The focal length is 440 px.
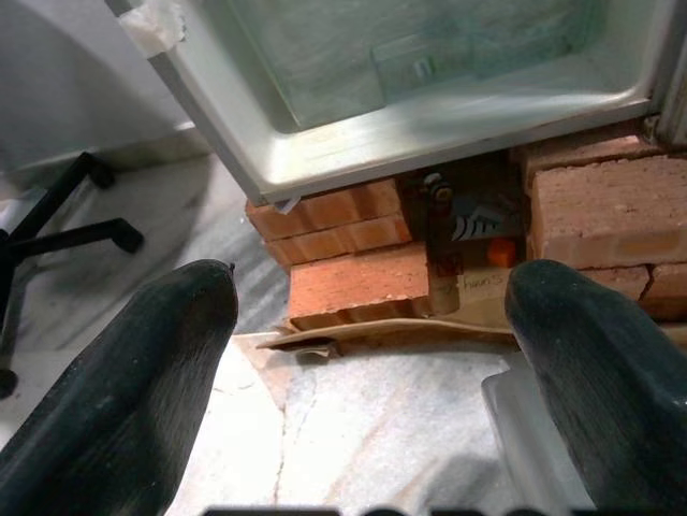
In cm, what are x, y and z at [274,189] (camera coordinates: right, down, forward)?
(-8.7, -8.2, 51.8)

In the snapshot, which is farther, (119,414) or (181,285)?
(181,285)

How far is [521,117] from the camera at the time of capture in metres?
0.44

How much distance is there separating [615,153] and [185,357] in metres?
0.49

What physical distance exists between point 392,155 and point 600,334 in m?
0.43

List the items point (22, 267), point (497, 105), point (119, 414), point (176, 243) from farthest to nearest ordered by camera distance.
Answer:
point (22, 267), point (176, 243), point (497, 105), point (119, 414)

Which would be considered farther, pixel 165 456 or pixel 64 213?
pixel 64 213

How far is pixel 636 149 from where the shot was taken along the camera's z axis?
43.1 cm

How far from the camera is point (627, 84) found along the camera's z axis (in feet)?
1.34

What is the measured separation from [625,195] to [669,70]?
0.11 metres

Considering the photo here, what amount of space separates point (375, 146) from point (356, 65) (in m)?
0.09

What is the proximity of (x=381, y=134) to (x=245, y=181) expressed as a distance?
0.17m

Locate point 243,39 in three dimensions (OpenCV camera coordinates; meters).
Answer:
(-0.110, -0.232, 0.454)

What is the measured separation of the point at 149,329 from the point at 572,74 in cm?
50.4

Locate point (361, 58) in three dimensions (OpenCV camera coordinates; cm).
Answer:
(1.6, -22.0, 47.4)

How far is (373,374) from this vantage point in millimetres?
606

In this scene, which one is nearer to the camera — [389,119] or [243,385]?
[389,119]

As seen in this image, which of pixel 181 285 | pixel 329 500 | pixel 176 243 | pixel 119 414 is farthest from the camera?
pixel 176 243

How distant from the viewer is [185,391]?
74 millimetres

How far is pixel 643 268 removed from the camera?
1.428ft

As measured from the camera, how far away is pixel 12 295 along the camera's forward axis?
983mm

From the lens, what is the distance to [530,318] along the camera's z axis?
8.7 centimetres

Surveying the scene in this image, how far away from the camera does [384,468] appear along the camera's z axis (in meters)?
0.53
